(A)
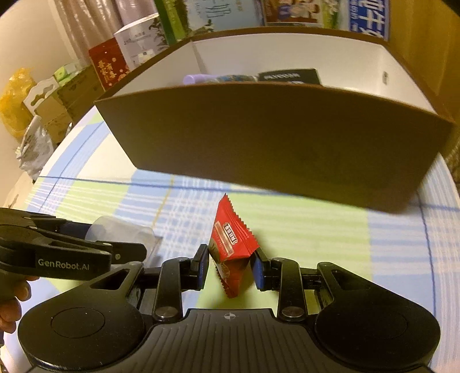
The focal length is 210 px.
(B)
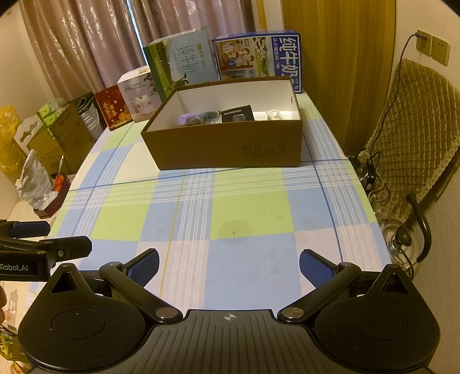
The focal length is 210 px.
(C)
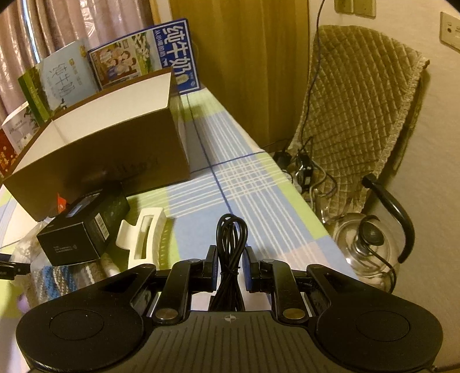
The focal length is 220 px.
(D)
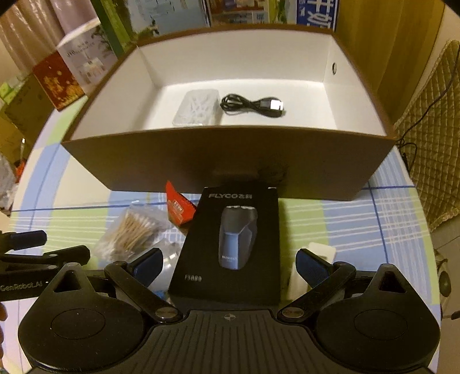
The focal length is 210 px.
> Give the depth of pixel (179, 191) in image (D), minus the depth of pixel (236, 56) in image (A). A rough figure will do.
-61 mm.
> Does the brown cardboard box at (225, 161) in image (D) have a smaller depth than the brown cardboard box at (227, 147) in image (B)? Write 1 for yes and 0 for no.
1
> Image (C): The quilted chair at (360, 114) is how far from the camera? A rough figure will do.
539 mm.
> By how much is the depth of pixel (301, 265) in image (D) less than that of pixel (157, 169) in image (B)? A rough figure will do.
404 mm.
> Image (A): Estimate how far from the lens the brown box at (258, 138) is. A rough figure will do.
166 mm.
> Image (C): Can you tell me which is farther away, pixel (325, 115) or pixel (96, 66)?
Pixel (325, 115).
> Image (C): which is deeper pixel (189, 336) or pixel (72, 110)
Pixel (72, 110).
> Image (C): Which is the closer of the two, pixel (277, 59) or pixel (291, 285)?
Pixel (291, 285).
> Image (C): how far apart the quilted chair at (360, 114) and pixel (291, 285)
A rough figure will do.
648 mm.
